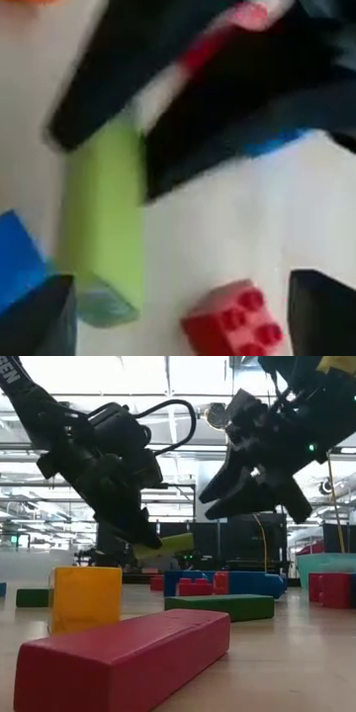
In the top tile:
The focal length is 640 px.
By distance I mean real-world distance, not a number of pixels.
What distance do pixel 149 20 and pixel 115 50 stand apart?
11mm

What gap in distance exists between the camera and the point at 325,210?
0.39 m

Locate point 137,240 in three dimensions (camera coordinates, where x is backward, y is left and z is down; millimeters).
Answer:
(-154, 10, 15)

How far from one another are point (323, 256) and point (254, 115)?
20.4 centimetres

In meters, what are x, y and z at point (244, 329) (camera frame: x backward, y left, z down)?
(-0.263, -0.026, 0.061)

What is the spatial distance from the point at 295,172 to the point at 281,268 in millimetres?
66

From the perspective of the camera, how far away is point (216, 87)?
0.20 metres

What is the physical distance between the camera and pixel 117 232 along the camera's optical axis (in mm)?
148

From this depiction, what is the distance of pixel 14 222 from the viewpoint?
183 millimetres

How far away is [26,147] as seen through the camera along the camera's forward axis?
23.4 cm

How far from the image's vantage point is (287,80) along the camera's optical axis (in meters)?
0.18

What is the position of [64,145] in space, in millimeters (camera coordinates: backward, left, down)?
(-161, 29, -8)

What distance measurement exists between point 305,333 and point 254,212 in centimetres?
23.6

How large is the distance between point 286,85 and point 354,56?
0.02m

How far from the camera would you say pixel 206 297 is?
10.95 inches

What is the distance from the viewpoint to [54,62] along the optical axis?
0.26 metres

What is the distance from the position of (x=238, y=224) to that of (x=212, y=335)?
0.07m

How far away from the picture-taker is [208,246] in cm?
29.5
